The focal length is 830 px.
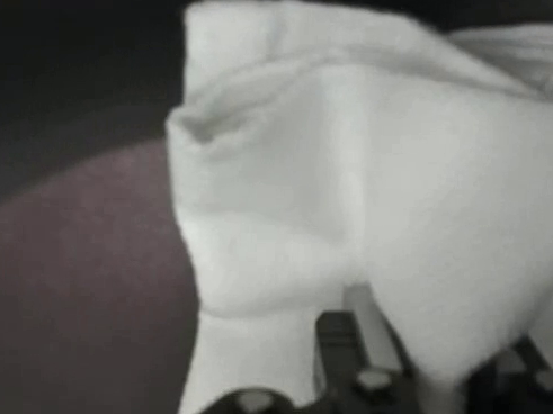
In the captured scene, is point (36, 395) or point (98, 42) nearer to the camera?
point (98, 42)

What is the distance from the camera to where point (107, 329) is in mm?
197

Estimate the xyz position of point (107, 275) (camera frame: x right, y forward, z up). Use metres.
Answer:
(-0.040, 0.193, -0.016)

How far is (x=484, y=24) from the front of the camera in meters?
0.162

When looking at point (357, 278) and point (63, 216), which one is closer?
point (357, 278)

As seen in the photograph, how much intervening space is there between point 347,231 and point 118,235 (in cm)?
5.9

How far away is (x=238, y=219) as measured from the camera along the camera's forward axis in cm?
16.4

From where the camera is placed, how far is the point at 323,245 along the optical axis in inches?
6.39

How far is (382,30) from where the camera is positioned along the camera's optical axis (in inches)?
6.12

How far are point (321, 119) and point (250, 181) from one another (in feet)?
0.060

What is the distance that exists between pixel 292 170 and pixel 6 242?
0.249 ft

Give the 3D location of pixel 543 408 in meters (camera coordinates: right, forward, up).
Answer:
(0.040, 0.123, -0.030)

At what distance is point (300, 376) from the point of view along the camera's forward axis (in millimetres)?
166

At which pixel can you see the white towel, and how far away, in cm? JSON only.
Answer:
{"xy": [494, 174], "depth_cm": 14.7}

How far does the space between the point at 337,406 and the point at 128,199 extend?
0.277 ft

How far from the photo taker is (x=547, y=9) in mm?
155

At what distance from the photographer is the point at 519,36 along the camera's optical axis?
0.159m
